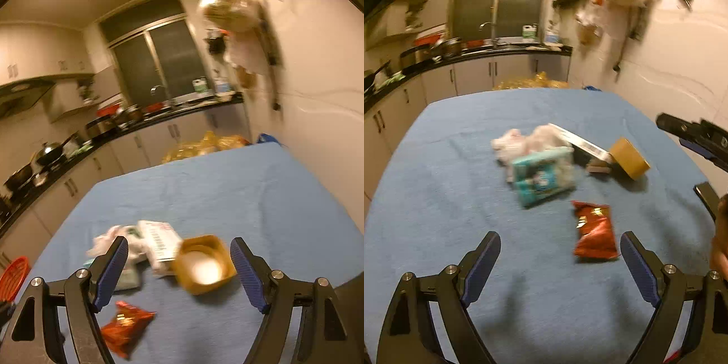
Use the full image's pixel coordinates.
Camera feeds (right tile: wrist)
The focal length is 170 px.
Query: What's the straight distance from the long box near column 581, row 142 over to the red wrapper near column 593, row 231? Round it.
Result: about 13 centimetres
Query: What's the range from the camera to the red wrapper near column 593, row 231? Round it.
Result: about 16 centimetres
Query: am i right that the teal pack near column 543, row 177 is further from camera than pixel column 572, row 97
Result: no
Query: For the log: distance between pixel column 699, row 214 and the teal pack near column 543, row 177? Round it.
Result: about 27 centimetres
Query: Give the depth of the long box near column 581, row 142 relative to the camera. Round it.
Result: about 23 centimetres
